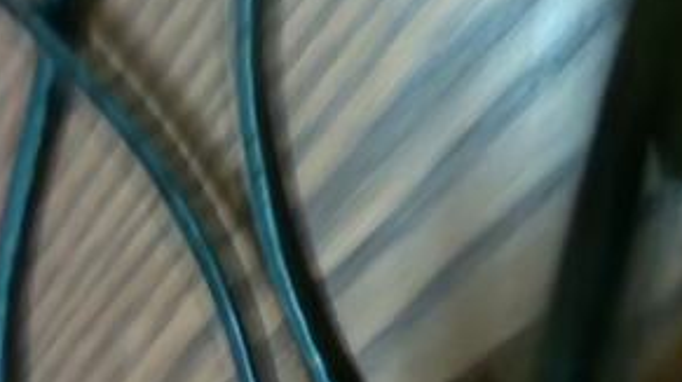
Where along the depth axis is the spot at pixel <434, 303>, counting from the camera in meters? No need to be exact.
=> 0.10m from the camera.
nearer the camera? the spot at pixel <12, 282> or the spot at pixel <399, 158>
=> Pretty sure it's the spot at pixel <399, 158>.
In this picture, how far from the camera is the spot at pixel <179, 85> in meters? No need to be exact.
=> 0.11m or so.
